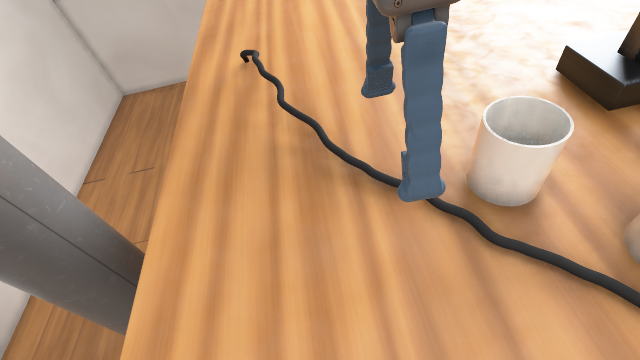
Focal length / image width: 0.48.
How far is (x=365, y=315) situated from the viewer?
27.5cm

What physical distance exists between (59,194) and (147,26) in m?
1.77

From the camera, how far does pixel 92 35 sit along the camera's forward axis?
1.85m

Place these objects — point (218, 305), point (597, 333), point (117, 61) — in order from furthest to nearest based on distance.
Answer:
point (117, 61)
point (218, 305)
point (597, 333)

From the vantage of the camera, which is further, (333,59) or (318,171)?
(333,59)

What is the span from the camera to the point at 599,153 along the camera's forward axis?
1.124 feet

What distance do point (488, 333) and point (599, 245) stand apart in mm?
133

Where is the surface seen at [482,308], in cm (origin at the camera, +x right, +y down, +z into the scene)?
(13.4, 10.6, 26.3)

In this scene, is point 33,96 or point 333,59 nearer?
point 333,59

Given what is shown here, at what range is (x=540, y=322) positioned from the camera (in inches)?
9.84

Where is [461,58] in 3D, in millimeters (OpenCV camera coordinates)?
(221, -190, 499)

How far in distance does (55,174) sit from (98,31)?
91.1 cm

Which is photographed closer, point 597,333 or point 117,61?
point 597,333

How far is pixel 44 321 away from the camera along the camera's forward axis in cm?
115.1

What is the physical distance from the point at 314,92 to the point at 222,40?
1.042ft

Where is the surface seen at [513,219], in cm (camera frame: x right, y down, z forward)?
(18.8, 3.8, 31.0)

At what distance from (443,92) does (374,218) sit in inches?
9.18

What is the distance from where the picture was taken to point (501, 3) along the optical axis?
1.940 ft

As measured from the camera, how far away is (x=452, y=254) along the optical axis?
0.30 m

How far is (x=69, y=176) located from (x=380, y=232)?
5.806 ft

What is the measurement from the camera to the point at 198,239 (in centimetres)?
35.6

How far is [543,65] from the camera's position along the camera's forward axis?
45.4 centimetres

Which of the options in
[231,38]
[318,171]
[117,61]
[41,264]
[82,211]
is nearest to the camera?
[318,171]
